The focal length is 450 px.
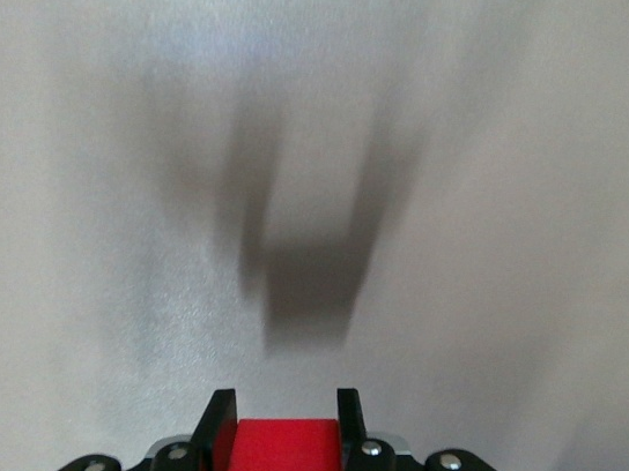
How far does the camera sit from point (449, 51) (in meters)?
0.158

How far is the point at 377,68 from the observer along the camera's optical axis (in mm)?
158

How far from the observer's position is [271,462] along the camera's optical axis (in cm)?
13.2

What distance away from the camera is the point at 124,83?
14.9 centimetres

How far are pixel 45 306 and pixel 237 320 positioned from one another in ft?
0.248

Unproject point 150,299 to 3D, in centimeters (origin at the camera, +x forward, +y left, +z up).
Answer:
(18.0, 6.6, -2.6)

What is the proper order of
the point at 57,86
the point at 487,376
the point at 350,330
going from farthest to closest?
1. the point at 487,376
2. the point at 350,330
3. the point at 57,86

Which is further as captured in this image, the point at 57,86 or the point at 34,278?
the point at 34,278

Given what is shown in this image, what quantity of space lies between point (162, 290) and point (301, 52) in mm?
105

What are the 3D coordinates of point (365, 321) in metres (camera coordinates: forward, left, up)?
(0.198, -0.023, -0.038)

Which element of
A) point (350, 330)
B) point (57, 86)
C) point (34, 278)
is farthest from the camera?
point (350, 330)

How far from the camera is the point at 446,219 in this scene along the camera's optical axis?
0.603ft

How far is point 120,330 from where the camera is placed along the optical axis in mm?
184

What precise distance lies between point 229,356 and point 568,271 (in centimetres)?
15.7

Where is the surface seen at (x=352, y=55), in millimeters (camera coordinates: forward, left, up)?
(155, -13, 62)

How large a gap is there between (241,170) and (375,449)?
104 mm

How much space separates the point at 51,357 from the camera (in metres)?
0.184

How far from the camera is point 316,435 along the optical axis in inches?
5.63

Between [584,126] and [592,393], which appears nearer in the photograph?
[584,126]

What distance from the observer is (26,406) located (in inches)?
7.55

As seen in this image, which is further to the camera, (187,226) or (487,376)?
(487,376)

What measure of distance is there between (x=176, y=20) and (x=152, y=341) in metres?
0.124

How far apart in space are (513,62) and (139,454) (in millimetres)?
235
